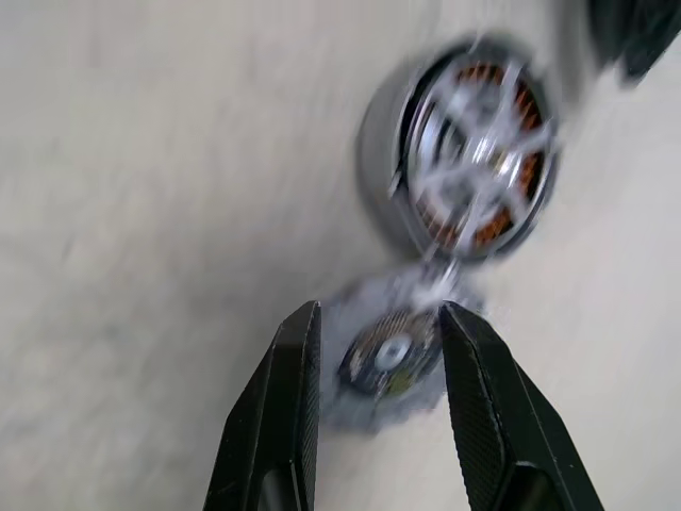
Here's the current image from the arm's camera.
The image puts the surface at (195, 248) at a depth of 14.6 centimeters.
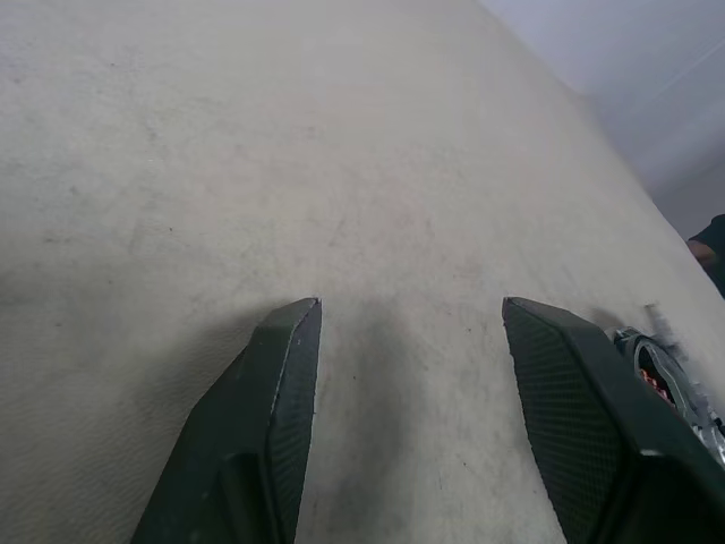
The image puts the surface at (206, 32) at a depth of 15.7 centimeters.
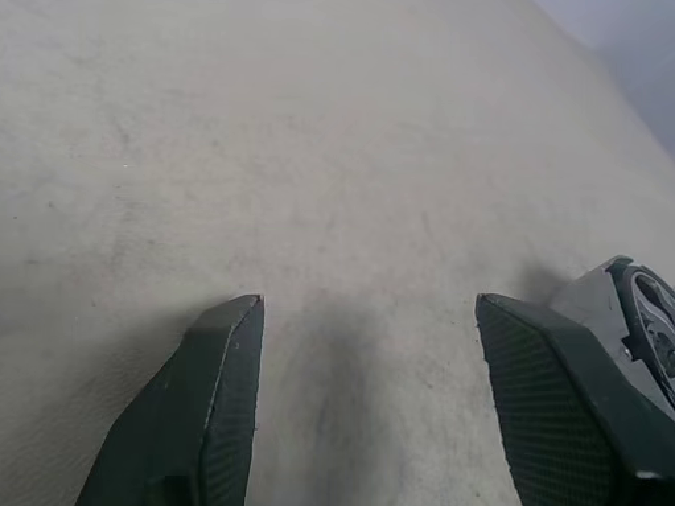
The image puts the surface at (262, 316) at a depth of 11.0 centimeters.
